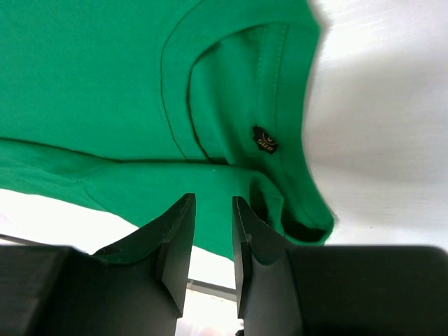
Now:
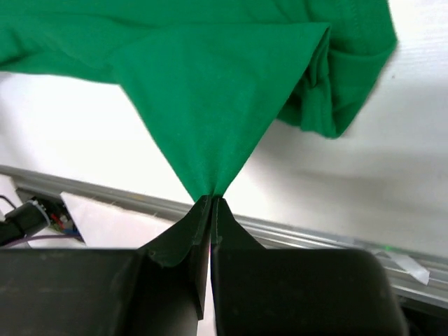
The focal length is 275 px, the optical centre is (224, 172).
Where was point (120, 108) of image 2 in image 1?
[115, 221]
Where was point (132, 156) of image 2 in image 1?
hidden
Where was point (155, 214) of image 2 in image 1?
hidden
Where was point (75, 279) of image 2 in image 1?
on the gripper
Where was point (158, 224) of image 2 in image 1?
hidden
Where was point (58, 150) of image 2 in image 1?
[68, 236]
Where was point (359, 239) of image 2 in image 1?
hidden
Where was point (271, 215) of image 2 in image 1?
hidden
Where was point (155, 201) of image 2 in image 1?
hidden
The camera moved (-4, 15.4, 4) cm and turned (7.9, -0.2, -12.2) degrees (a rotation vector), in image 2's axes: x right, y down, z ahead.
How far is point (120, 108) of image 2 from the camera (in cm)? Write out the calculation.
Match in image 1: (115, 221)
Lens distortion: small
Corrected for the turn = (115, 221) rotated by (-7.9, 0.2, 12.2) degrees = (101, 236)
Shift in y = 236 − 108 = 128 px
Pixels from centre = 236 − 172 = 64 px
Depth = (focal length × move down − pixels from centre × move ahead) / shift = (275 × 15.4 − 64 × 4) / 128 = (4235 − 256) / 128 = 3979 / 128 = 31.1 cm
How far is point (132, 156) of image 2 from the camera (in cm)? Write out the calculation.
Match in image 1: hidden, so can't triangulate
Depth ≈ 34.1 cm
